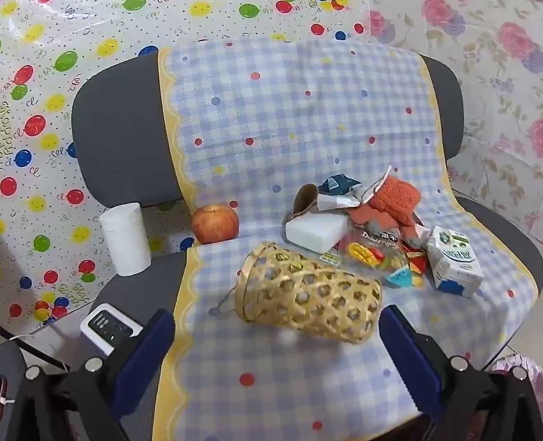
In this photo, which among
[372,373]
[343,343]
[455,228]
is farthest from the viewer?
[455,228]

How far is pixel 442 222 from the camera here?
0.426 metres

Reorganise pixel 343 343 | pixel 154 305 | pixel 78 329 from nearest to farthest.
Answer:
pixel 343 343
pixel 154 305
pixel 78 329

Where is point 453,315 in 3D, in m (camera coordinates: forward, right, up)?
(0.239, 0.226, -0.112)

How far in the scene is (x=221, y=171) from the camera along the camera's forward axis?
0.415m

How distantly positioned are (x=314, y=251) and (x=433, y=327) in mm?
190

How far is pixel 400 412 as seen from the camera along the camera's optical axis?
164 mm

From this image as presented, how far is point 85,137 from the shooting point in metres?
0.336

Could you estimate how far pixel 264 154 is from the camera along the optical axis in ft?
1.362

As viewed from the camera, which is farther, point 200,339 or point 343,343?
point 200,339

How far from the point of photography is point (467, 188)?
0.609 metres

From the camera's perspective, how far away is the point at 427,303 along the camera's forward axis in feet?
0.848

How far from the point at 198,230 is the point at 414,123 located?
0.497m

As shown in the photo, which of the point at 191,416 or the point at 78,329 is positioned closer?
the point at 191,416

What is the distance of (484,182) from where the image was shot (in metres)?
0.549

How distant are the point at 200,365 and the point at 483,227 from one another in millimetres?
558

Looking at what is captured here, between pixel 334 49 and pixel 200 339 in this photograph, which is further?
pixel 334 49

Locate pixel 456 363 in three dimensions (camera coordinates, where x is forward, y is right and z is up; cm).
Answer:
(5.6, 6.1, -4.5)

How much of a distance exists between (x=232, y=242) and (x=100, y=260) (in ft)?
1.276

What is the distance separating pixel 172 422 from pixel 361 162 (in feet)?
1.698

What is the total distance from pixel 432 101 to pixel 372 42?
1.350ft

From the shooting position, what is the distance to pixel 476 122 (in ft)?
1.667

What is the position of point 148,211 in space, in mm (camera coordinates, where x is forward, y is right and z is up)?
(564, -296, 27)
